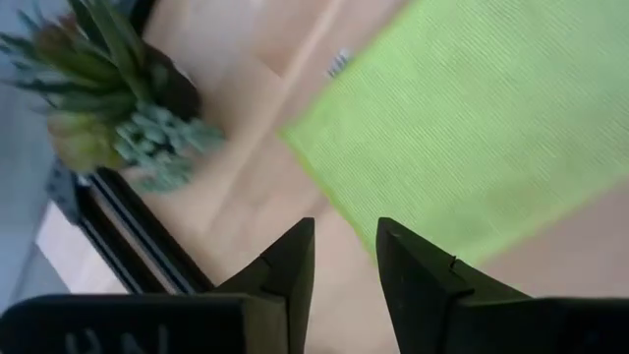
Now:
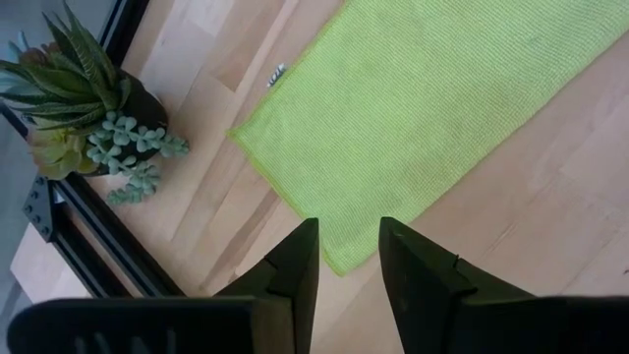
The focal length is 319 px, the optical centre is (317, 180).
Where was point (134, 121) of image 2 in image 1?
[168, 113]
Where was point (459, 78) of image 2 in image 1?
[583, 89]
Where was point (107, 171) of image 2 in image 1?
[138, 165]
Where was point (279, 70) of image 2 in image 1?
[342, 58]
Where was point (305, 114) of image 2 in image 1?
[371, 114]
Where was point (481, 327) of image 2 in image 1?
on the gripper
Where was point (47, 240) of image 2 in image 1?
[72, 222]
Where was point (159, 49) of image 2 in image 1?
[191, 17]
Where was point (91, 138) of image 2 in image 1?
[120, 131]
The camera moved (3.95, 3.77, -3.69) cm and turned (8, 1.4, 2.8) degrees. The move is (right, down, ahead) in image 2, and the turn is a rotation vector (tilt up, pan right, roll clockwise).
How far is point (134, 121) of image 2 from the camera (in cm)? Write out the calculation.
Match in image 1: (168, 113)
Lens distortion: small
Without the rotation = (168, 113) rotated by (-8, -1.4, -2.8) degrees = (159, 165)
Shift in y = 165 − 121 = 44 px
Pixels from centre = 165 − 180 = -15 px
Depth = (focal length × move down − pixels from centre × move ahead) / shift = (319 × 3.77 − (-15) × (-3.69)) / 44 = (1202.63 − 55.35) / 44 = 1147.28 / 44 = 26.1 cm
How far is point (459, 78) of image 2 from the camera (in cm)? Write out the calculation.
Match in image 1: (583, 89)
Lens distortion: small
Without the rotation = (583, 89) rotated by (-8, -1.4, -2.8) degrees = (559, 125)
Shift in x = 559 − 459 = 100 px
Pixels from centre = 559 − 317 = 242 px
Depth = (focal length × move right − pixels from centre × move ahead) / shift = (319 × 3.95 − 242 × (-3.69)) / 100 = (1260.05 − (-892.98)) / 100 = 2153.03 / 100 = 21.5 cm
